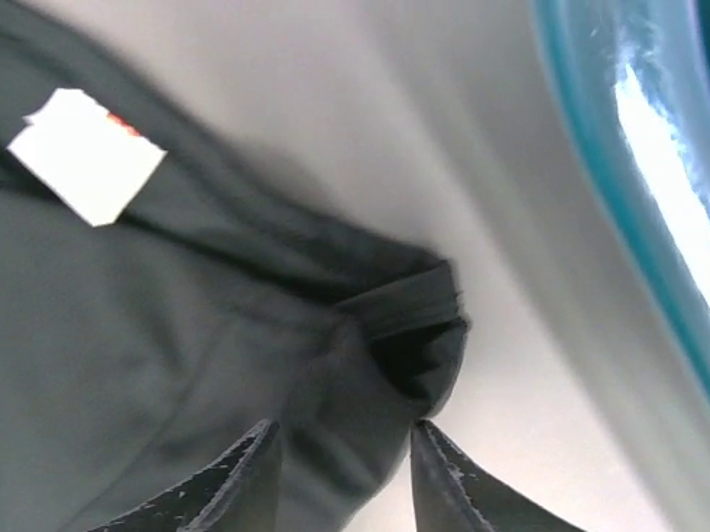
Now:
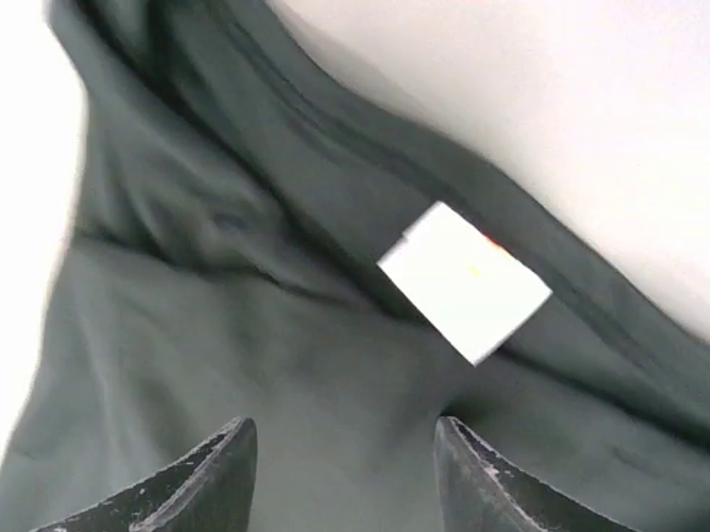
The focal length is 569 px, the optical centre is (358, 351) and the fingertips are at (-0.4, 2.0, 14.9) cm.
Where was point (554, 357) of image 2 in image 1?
[168, 221]
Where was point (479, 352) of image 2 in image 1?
[105, 219]
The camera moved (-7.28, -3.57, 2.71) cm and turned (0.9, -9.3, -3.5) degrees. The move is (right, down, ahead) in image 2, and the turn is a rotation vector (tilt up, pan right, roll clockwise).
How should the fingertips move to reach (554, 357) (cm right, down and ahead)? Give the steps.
Match in image 1: (168, 221)
Lens distortion: small
Corrected for the turn = (168, 221) rotated by (-0.9, 9.3, 3.5) degrees = (274, 227)
Disparity in x = 274 - 554 = -280 px
Pixels from centre = 274 - 358 = -84 px
Depth = (focal length * move right - pixels from centre * move ahead) / disparity = (569 * (-7.28) - (-84) * 2.71) / (-280) = (-4142.32 - (-227.64)) / (-280) = -3914.68 / (-280) = 14.0 cm
Right of the camera = (x - centre x) * depth / focal length = (554 - 358) * 14.0 / 569 = 4.8 cm
Down from the camera = (y - centre y) * depth / focal length = (357 - 351) * 14.0 / 569 = 0.1 cm
From the fingertips = (right, down, depth) - fingertips = (4.8, 0.1, 14.0) - (-0.4, 2.0, 14.9) = (5.2, -1.9, -0.9) cm
Would the fingertips close on that exact spot? no
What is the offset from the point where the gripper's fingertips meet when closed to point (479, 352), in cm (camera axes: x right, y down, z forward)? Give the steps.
Match in image 1: (105, 219)
Lens distortion: small
Corrected for the turn = (105, 219) rotated by (-0.9, 9.3, 3.5) degrees = (217, 224)
Disparity in x = 217 - 479 = -262 px
Pixels from centre = 217 - 358 = -141 px
Depth = (focal length * move right - pixels from centre * move ahead) / disparity = (569 * (-7.28) - (-141) * 2.71) / (-262) = (-4142.32 - (-382.11)) / (-262) = -3760.21 / (-262) = 14.4 cm
Right of the camera = (x - centre x) * depth / focal length = (479 - 358) * 14.4 / 569 = 3.1 cm
Down from the camera = (y - centre y) * depth / focal length = (352 - 351) * 14.4 / 569 = 0.0 cm
From the fingertips = (right, down, depth) - fingertips = (3.1, 0.0, 14.4) - (-0.4, 2.0, 14.9) = (3.5, -2.0, -0.5) cm
Would the fingertips close on that exact spot? maybe
